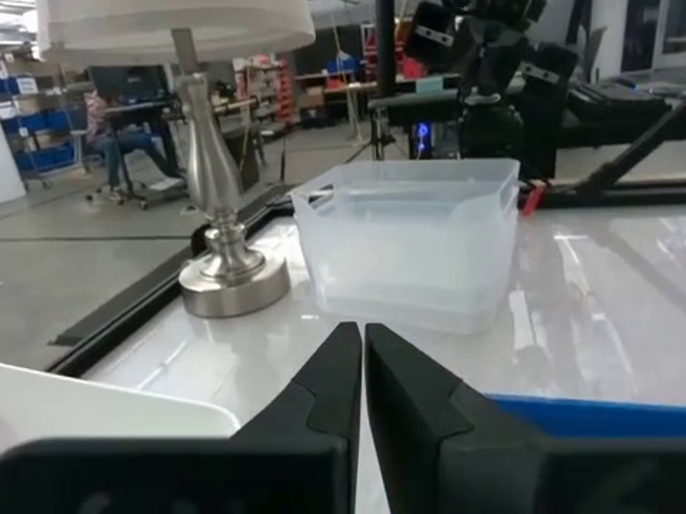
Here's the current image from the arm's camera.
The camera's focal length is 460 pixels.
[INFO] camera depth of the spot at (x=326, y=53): 425.3 cm
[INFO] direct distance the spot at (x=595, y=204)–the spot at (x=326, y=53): 414.5 cm
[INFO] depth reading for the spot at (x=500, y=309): 38.7 cm
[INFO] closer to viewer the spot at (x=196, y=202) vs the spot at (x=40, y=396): The spot at (x=40, y=396)
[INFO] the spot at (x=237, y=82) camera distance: 419.6 cm
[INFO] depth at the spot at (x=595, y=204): 55.1 cm
